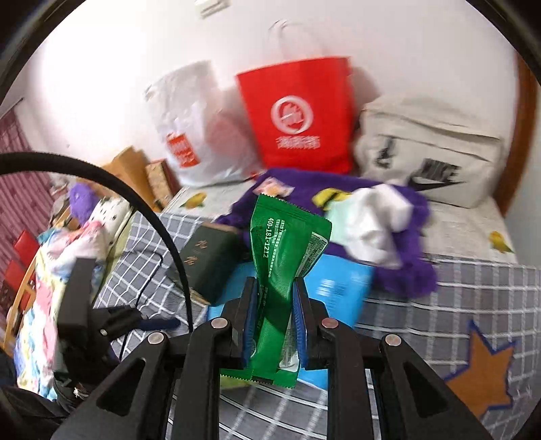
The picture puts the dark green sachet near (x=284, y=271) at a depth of 123 millimeters.
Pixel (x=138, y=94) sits 565 millimeters from the camera.
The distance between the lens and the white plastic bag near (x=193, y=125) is 403 millimeters.
